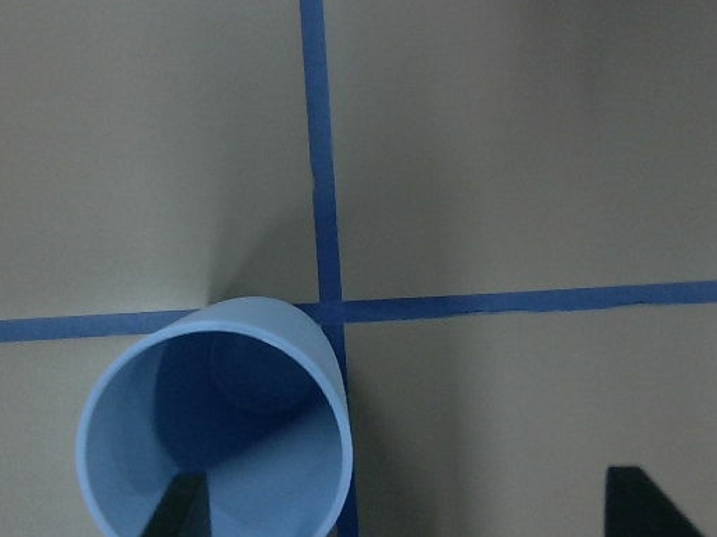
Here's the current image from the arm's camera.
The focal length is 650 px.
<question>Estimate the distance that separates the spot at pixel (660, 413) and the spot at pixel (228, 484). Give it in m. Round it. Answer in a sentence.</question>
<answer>They're about 0.19 m apart.</answer>
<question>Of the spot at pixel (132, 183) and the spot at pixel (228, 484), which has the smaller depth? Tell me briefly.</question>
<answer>Looks like the spot at pixel (228, 484).</answer>
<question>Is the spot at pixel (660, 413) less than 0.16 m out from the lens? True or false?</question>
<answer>false</answer>
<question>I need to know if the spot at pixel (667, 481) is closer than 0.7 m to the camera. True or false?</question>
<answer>true</answer>
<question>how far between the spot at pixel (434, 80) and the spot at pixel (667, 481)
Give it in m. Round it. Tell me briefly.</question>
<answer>Around 0.21 m, point to point.</answer>
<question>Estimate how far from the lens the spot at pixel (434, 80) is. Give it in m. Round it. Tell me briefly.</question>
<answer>Estimated at 0.27 m.</answer>
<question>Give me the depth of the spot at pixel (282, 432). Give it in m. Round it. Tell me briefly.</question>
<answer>0.27 m or so.</answer>
